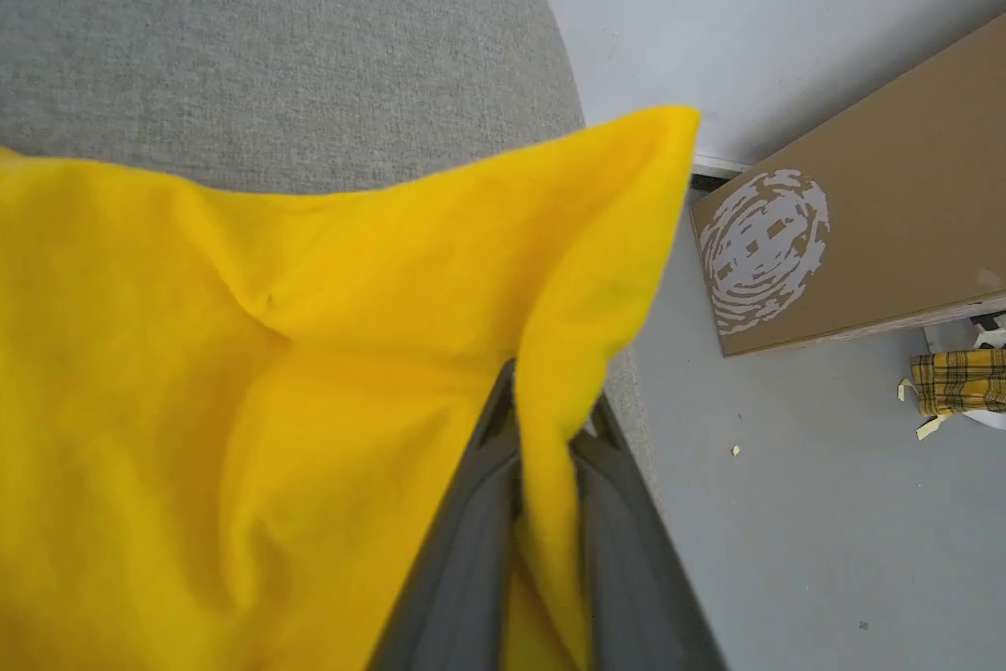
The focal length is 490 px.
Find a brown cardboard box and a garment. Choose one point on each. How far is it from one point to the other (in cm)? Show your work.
Brown cardboard box: pixel (983, 194), depth ≈ 44.2 cm
Garment: pixel (210, 357), depth ≈ 12.4 cm
Difference in the image plane ≈ 50.3 cm
Depth difference = 44.2 − 12.4 = 31.8 cm
Distance = √(difference in the image plane² + depth difference²) = √(50.3² + 31.8²) = 59.5 cm
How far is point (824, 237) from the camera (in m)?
0.580
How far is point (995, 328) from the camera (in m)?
1.022
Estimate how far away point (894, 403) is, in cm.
87.8
